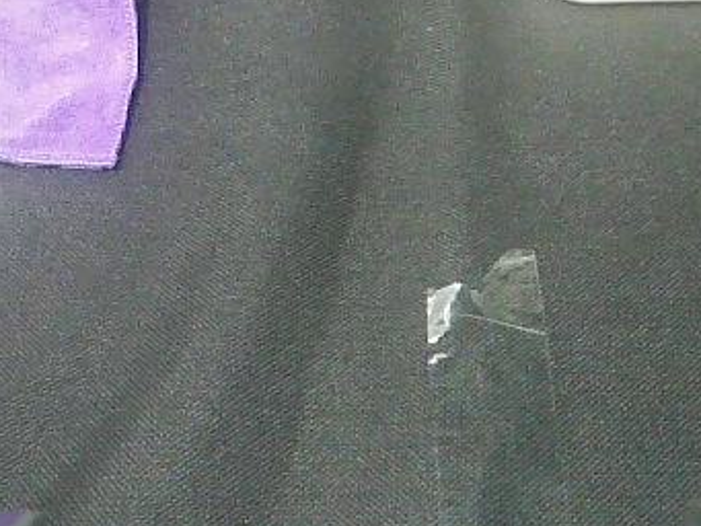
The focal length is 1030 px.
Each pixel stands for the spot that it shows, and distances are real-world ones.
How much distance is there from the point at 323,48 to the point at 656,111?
0.140 metres

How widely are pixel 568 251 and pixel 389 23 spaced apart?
13.7 centimetres

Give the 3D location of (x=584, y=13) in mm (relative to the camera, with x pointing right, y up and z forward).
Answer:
(100, 106, 445)

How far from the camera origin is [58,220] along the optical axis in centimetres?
40.1

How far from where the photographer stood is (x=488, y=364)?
0.353 m

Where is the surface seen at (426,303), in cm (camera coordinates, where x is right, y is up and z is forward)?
(2.7, -1.4, 36.8)

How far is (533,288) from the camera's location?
37.0 centimetres

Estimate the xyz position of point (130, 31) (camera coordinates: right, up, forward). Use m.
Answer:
(-0.097, 0.102, 0.464)

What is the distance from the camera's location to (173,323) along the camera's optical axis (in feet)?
1.212

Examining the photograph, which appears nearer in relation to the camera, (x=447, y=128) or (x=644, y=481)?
(x=644, y=481)

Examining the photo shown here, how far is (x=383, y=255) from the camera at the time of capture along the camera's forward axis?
381mm

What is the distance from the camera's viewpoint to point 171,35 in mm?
454

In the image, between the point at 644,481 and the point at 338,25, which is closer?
the point at 644,481

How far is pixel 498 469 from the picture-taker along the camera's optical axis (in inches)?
13.04

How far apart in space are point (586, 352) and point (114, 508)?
0.167m

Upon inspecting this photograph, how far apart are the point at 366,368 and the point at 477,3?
0.185m

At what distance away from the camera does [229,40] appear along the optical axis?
45.0 cm

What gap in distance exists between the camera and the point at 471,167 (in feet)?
1.321

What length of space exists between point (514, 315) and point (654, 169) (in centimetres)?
8.7

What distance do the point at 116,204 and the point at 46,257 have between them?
0.034 meters
